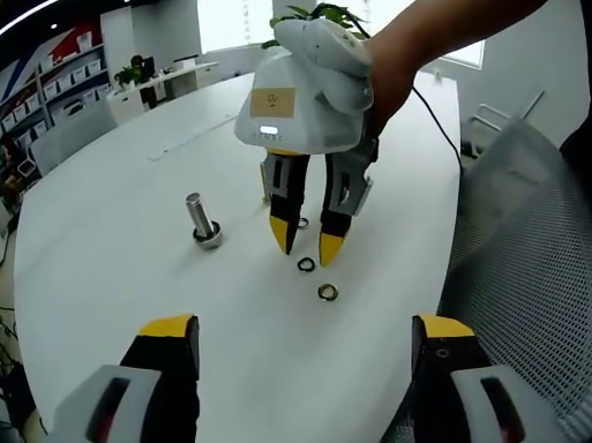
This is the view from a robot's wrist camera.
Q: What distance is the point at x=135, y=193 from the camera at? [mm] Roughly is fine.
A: Roughly 382mm from the viewpoint.
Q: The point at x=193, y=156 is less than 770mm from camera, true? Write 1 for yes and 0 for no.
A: 1
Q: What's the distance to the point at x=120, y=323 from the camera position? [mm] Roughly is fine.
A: Depth: 199mm.
